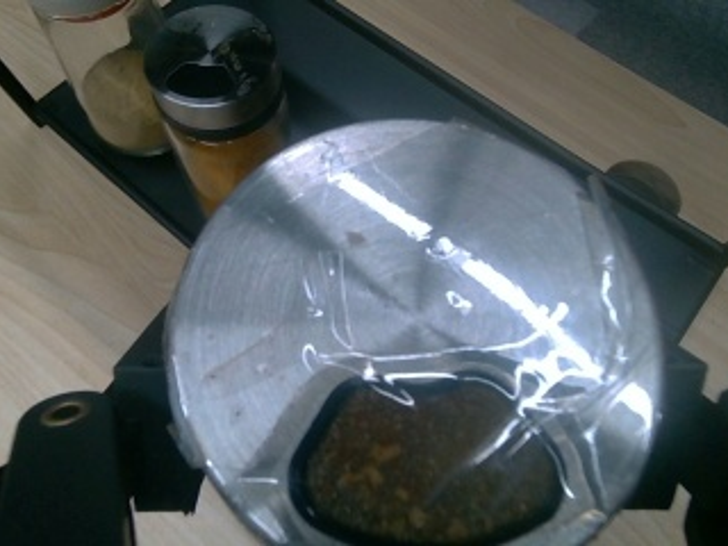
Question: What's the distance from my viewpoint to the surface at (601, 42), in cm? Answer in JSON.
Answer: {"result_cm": 141.2}

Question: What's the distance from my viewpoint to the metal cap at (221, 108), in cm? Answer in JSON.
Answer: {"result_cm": 21.2}

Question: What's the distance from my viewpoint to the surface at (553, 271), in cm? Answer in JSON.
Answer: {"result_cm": 7.6}

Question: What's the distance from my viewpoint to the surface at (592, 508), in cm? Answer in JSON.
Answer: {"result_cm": 6.4}

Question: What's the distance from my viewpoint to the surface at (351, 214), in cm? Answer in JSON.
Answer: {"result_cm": 7.9}

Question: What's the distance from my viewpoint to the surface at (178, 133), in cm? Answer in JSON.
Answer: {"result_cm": 22.9}

